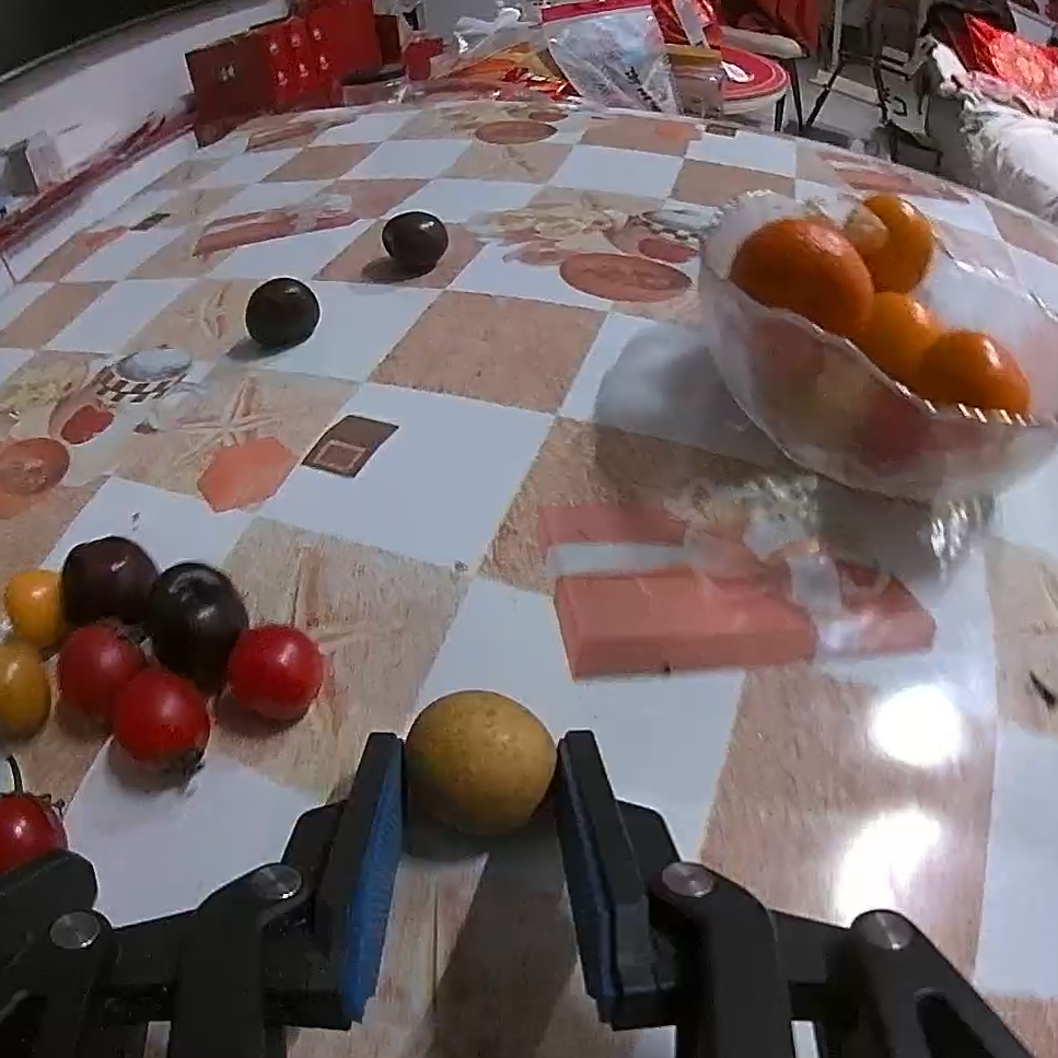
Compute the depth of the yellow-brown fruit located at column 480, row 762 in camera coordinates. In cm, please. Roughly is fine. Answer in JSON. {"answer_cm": 11}
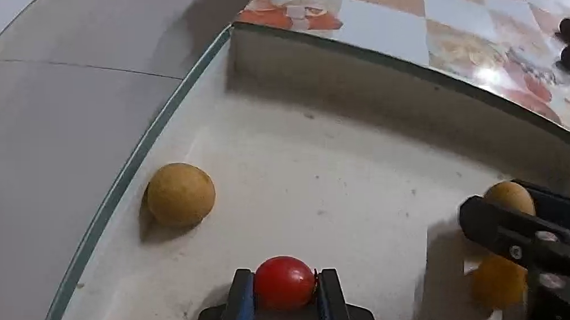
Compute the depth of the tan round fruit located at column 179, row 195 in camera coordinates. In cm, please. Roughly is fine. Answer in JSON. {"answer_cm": 13}
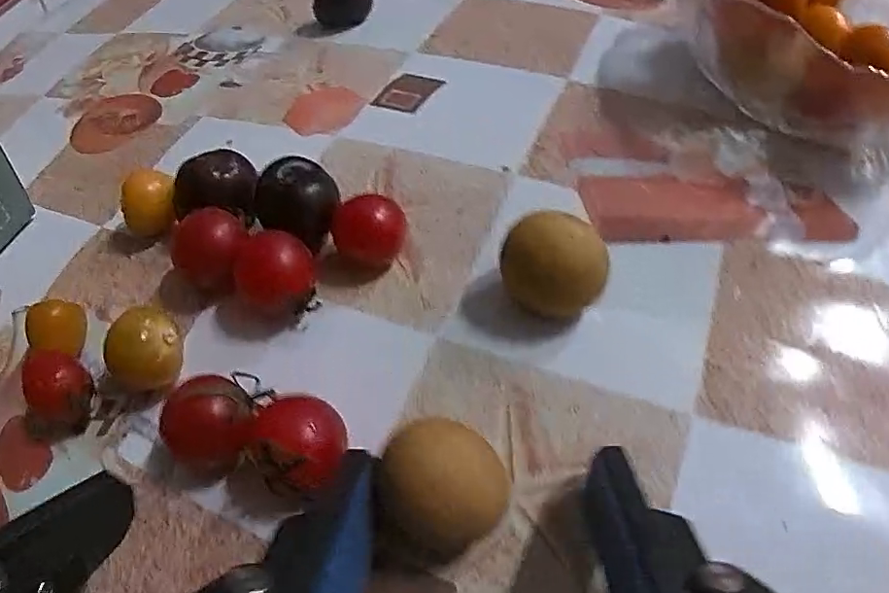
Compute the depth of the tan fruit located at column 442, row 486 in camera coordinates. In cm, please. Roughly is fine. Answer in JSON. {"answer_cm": 11}
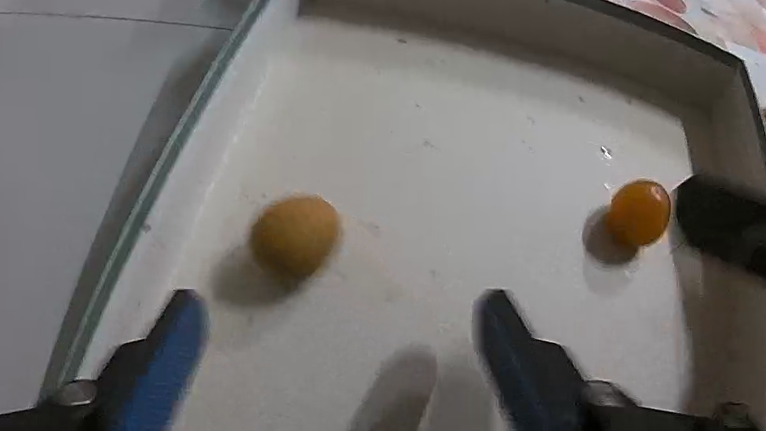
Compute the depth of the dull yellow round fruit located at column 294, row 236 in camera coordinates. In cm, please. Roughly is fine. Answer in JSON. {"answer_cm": 13}
